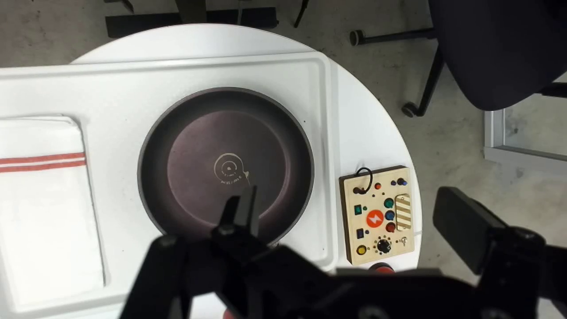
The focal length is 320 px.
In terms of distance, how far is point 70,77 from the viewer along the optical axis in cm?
54.8

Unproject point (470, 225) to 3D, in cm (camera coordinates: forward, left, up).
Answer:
(13.1, -7.5, -2.6)

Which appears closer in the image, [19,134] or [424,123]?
[19,134]

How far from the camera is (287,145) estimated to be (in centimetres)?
62.0

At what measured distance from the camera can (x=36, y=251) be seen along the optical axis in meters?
0.591

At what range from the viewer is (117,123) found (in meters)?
0.576

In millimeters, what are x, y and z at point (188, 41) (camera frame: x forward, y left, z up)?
(569, 168, 207)

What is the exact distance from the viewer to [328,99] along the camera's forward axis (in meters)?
0.624

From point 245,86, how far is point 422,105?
2.945ft

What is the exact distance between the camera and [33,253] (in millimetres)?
590

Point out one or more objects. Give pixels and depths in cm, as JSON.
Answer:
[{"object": "pan", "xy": [226, 164], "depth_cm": 61.5}, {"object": "table", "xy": [359, 110], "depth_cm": 65.0}, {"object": "white tray", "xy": [115, 177], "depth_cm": 59.4}]

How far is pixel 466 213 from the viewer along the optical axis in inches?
5.26

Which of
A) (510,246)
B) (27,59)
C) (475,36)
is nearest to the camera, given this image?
(510,246)

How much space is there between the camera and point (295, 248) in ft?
2.214

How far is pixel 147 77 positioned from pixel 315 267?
569mm

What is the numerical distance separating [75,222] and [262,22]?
905 mm

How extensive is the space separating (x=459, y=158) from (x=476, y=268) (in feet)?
4.759

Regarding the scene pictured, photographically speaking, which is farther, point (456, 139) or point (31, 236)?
point (456, 139)
